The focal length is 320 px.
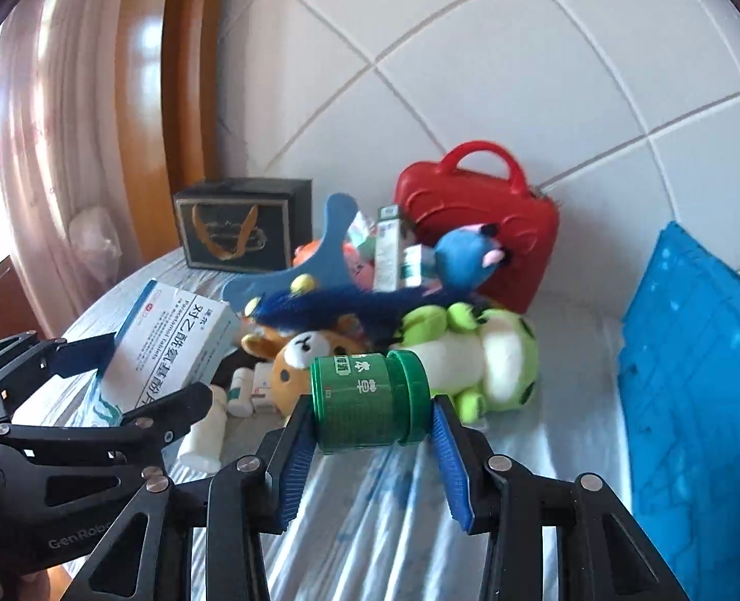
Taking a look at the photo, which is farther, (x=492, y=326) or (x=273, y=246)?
(x=273, y=246)

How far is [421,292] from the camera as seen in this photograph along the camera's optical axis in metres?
0.39

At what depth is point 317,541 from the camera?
0.23m

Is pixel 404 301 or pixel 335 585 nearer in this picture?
pixel 335 585

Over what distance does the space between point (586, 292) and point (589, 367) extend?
0.25 m

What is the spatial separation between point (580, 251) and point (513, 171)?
0.962 feet

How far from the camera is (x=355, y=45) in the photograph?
0.44 metres

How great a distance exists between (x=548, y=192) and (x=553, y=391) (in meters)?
0.38

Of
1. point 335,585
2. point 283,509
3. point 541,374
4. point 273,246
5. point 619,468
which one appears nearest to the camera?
point 283,509

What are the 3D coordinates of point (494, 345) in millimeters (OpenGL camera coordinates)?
(146, -51, -350)

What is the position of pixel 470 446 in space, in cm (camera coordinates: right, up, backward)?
(2.8, -4.1, -7.9)

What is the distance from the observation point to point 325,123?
1.786ft

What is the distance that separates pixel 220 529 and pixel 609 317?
78.5 centimetres

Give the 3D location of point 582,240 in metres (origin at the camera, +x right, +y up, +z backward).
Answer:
(0.456, 0.136, -0.561)

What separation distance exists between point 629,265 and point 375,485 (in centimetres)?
71.5

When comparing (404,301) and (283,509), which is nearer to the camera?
(283,509)

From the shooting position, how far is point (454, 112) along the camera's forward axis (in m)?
0.49

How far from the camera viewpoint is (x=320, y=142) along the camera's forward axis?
0.57 m

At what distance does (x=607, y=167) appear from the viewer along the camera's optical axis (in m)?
0.46

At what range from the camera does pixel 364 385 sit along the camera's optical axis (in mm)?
111

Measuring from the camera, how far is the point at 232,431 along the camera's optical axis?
329 millimetres

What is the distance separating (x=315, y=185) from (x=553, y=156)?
48.6 centimetres

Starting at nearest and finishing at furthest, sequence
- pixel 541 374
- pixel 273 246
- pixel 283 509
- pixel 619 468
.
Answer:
1. pixel 283 509
2. pixel 619 468
3. pixel 541 374
4. pixel 273 246
